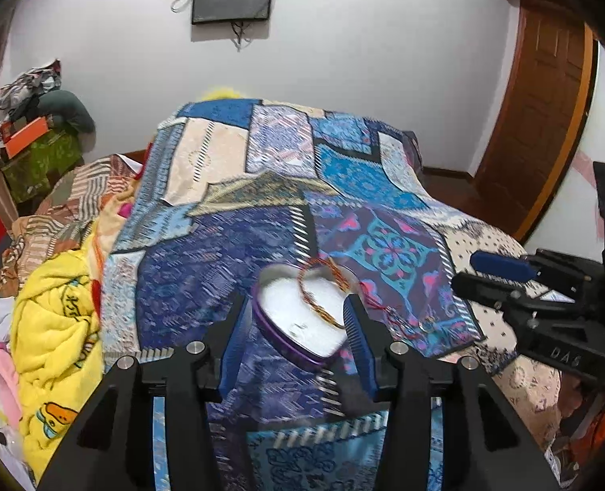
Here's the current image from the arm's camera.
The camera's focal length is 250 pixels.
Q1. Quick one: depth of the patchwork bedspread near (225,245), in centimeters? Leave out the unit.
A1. 26.0

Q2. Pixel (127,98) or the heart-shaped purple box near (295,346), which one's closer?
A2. heart-shaped purple box near (295,346)

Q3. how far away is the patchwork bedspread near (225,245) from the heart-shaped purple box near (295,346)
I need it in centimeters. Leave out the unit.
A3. 13.8

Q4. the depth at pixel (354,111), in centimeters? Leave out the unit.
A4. 135.2

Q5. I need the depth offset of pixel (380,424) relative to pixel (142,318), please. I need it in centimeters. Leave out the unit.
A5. -6.0

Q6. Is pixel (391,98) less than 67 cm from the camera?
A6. No

